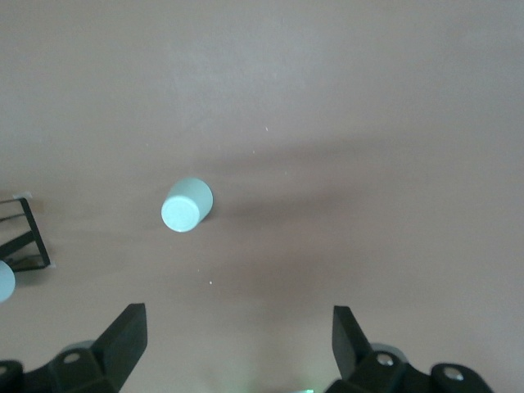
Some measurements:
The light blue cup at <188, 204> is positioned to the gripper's left.
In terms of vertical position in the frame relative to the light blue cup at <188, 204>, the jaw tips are further down.
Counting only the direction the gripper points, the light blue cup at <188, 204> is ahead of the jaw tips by 298 millimetres.
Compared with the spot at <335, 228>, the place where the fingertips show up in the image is lower.
